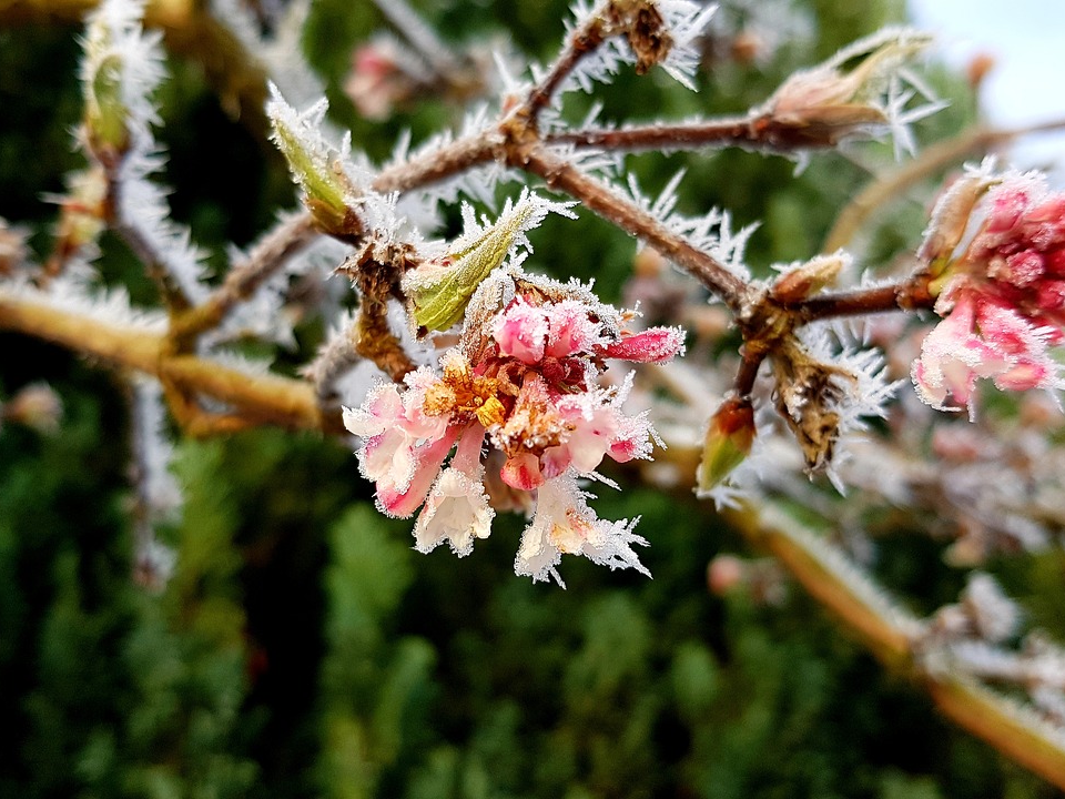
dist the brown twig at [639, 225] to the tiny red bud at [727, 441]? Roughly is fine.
3 centimeters
